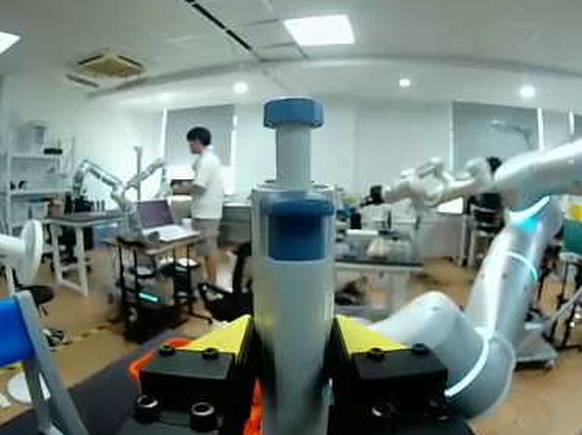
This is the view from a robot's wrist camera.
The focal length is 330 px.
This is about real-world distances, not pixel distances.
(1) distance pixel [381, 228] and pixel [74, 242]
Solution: ~365 cm
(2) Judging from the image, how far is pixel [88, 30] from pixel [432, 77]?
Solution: ~395 cm
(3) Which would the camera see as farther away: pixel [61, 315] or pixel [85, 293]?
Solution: Pixel [85, 293]
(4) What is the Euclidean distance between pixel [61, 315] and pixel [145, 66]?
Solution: ~313 cm
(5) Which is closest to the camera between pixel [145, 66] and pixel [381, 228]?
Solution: Pixel [381, 228]
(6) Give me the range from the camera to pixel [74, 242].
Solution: ~360 cm
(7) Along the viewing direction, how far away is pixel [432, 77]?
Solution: ~359 cm
